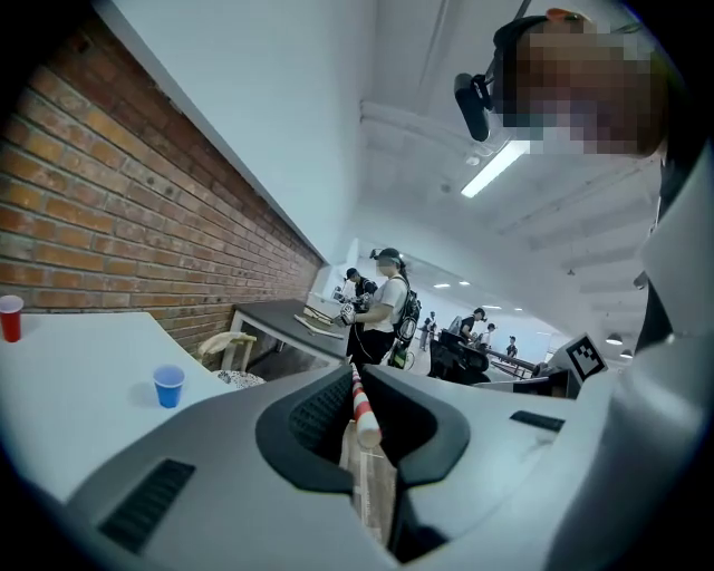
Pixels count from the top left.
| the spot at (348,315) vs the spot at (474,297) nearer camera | the spot at (348,315) |
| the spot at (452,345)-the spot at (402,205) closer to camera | the spot at (452,345) |
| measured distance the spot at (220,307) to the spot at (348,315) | 0.9 metres |
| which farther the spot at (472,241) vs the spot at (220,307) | the spot at (472,241) |
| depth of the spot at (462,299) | 4.1 metres |
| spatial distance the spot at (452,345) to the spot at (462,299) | 3.3 metres |
